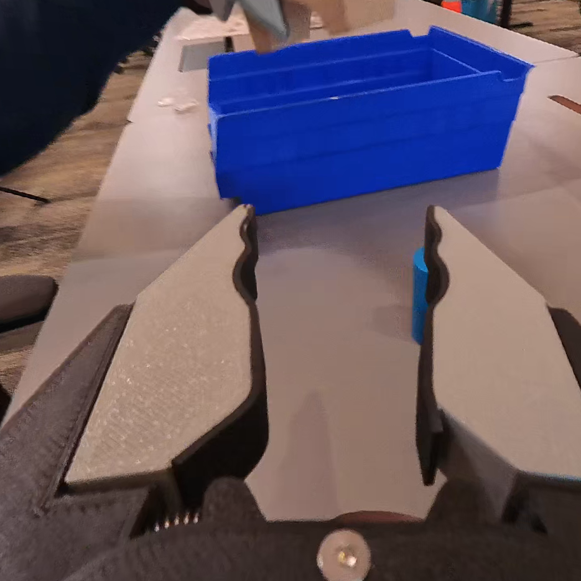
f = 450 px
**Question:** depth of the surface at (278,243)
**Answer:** 0.383 m.

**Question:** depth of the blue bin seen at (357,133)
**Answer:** 0.374 m.

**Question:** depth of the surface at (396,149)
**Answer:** 0.392 m.

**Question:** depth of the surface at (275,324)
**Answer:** 0.313 m.

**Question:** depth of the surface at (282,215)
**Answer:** 0.418 m.

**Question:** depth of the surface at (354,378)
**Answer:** 0.269 m.

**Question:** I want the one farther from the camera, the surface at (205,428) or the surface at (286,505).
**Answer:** The surface at (286,505).

